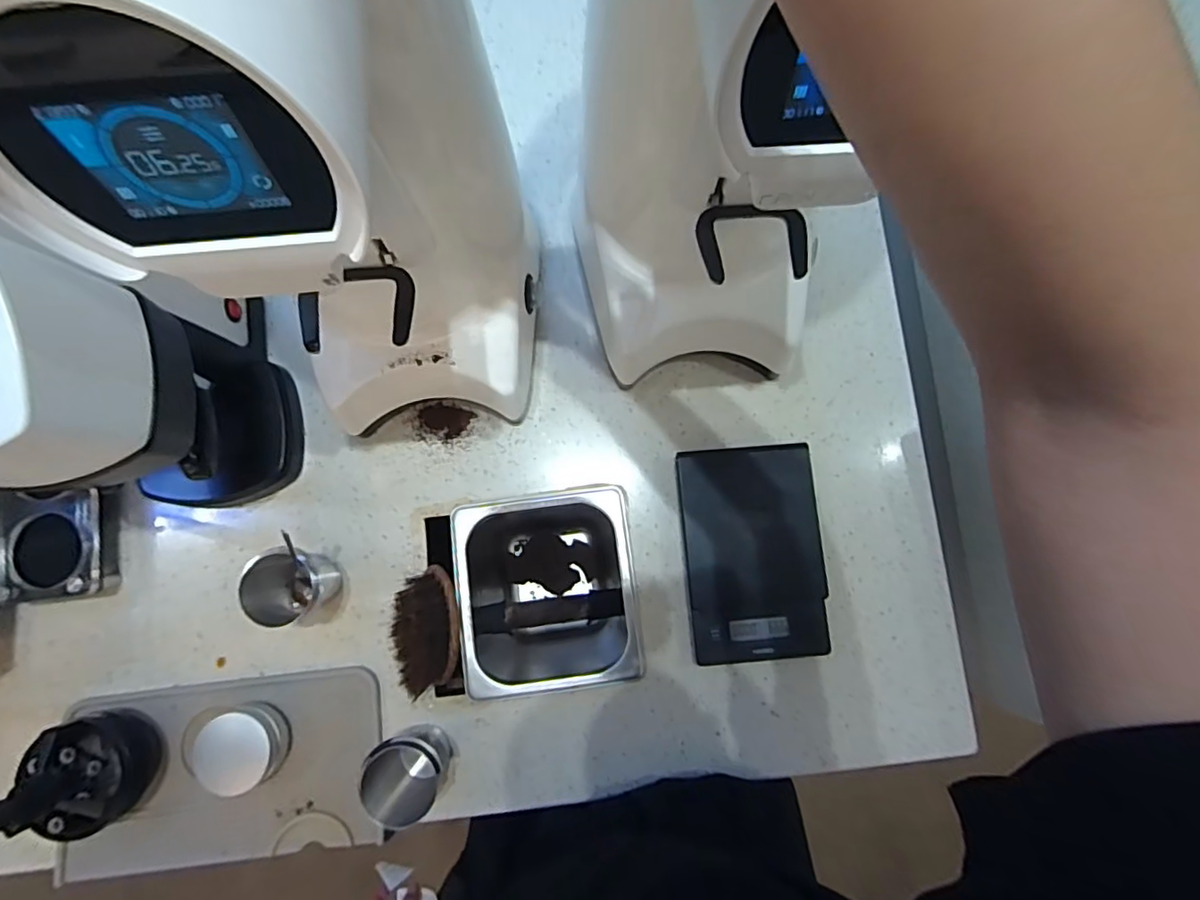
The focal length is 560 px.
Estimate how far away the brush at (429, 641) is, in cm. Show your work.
Edge pixels: (423, 570), (427, 690)
True span across the line of sight ≈ 10.0 cm
Span in pixels = √((427 − 423)² + (690 − 570)²) = 120 px
Depth = focal length × true span ÷ span in pixels = 560 × 10.0 ÷ 120 = 46.7 cm
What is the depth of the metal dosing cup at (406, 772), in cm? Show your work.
Edge pixels: (406, 728), (406, 827)
True span across the line of sight ≈ 7.9 cm
Span in pixels = 827 − 728 = 99 px
Depth = focal length × true span ÷ span in pixels = 560 × 7.9 ÷ 99 = 44.7 cm
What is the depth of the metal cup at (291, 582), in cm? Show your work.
Edge pixels: (238, 586), (343, 586)
True span across the line of sight ≈ 8.9 cm
Span in pixels = 343 − 238 = 105 px
Depth = focal length × true span ÷ span in pixels = 560 × 8.9 ÷ 105 = 47.5 cm
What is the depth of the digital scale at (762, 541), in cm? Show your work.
Edge pixels: (744, 447), (764, 661)
True span across the line of sight ≈ 19.5 cm
Span in pixels = √((764 − 744)² + (661 − 447)²) = 215 px
Depth = focal length × true span ÷ span in pixels = 560 × 19.5 ÷ 215 = 50.8 cm
